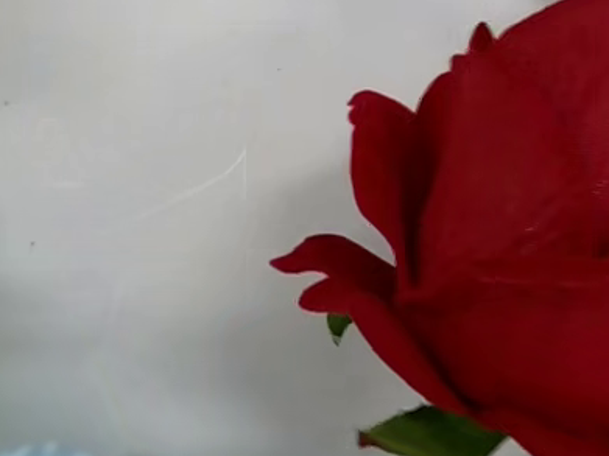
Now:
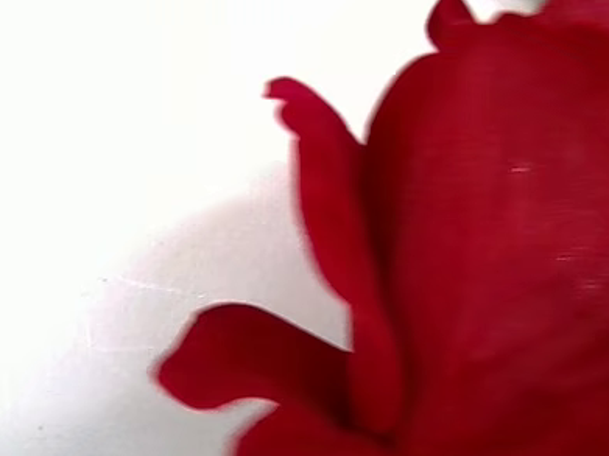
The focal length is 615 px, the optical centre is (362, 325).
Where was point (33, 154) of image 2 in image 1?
[216, 164]
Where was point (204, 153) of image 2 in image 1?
[331, 158]
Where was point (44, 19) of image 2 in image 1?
[221, 68]
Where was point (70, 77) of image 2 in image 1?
[239, 108]
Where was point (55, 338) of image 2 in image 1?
[231, 292]
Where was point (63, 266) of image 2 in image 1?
[236, 242]
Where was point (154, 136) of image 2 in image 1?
[296, 147]
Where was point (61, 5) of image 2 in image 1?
[232, 57]
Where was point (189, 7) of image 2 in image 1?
[319, 50]
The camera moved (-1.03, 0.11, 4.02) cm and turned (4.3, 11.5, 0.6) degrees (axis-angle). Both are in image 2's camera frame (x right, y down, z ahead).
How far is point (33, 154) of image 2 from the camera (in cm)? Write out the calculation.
Match in image 1: (216, 164)
Lens distortion: small
Without the rotation = (216, 164) rotated by (-4.3, -11.5, -0.6) degrees = (79, 205)
Disparity in y = 205 − 154 = 51 px
Pixels from centre = 205 − 325 = -120 px
Depth = (focal length × move down − pixels from centre × move ahead) ÷ disparity = (615 × 0.11 − (-120) × 4.02) ÷ 51 = (67.65 − (-482.4)) ÷ 51 = 550.05 ÷ 51 = 10.8 cm
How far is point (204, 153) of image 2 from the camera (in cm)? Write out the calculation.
Match in image 1: (331, 158)
Lens distortion: small
Without the rotation = (331, 158) rotated by (-4.3, -11.5, -0.6) degrees = (204, 203)
Disparity in y = 203 − 153 = 50 px
Pixels from centre = 203 − 325 = -122 px
Depth = (focal length × move down − pixels from centre × move ahead) ÷ disparity = (615 × 0.11 − (-122) × 4.02) ÷ 50 = (67.65 − (-490.44)) ÷ 50 = 558.09 ÷ 50 = 11.2 cm
